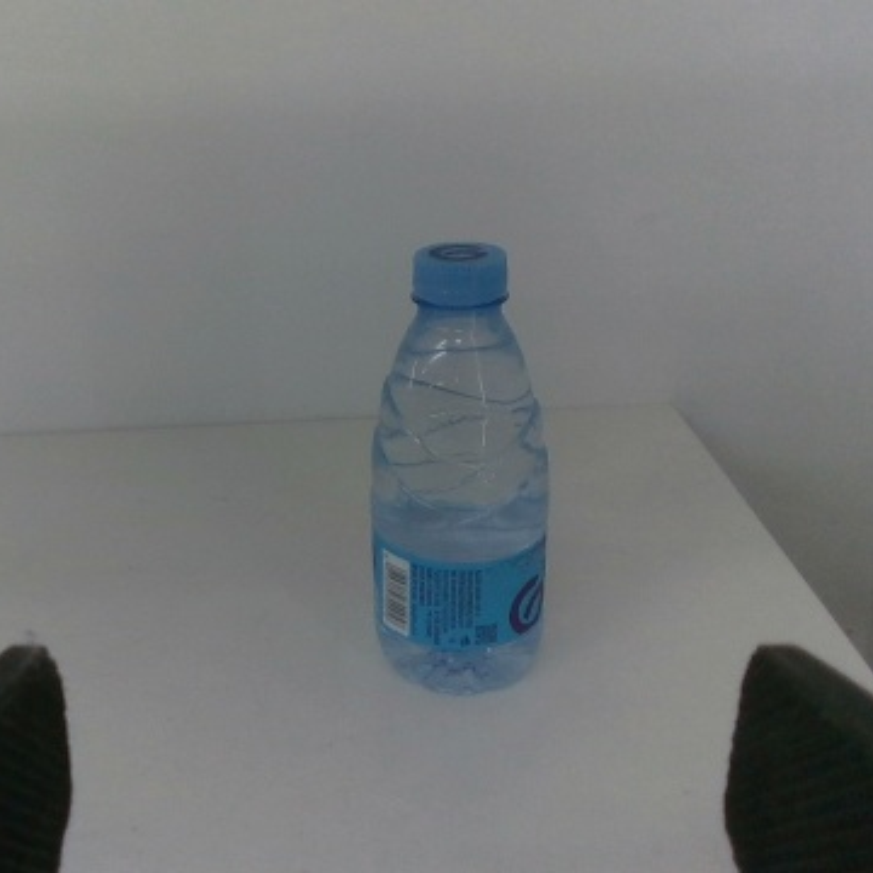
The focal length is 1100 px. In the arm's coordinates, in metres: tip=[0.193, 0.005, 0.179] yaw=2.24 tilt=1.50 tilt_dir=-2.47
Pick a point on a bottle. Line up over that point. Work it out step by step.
Bottle: pixel (457, 493)
Where the gripper would land: below the image
Offset right in the image ≈ 0.034 m
Offset up in the image ≈ 0.251 m
Image right, in the arm's axes = (cos(yaw), sin(yaw)) = (cos(2.24), sin(2.24)) = (-0.620, 0.784)
Image up, in the arm's axes = (-sin(yaw), cos(yaw)) = (-0.784, -0.620)
Move = offset right * image right + offset up * image up = 0.034 * (-0.620, 0.784) + 0.251 * (-0.784, -0.620) = (-0.218, -0.129) m
Goal = tip + move = (0.193, 0.005) + (-0.218, -0.129) = (-0.025, -0.124) m
Length of the move = sqrt((-0.218)^2 + (-0.129)^2) = 0.253 m
Lined up already (within 0.02 m)? 0.253 >= 0.02, so no
